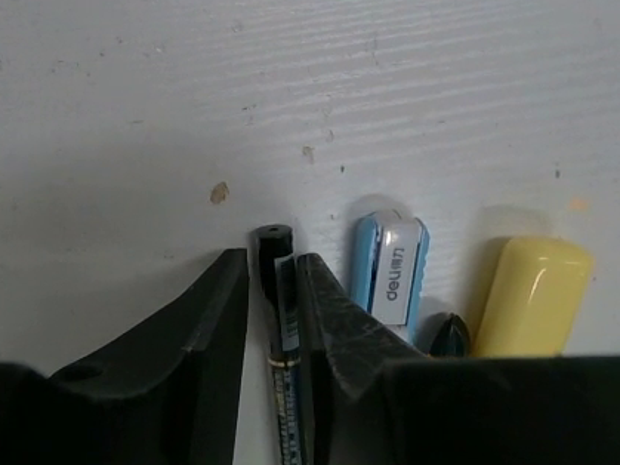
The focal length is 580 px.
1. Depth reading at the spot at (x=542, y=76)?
152 mm from the camera.
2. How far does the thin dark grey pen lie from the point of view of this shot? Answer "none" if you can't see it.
Looks like 156 mm.
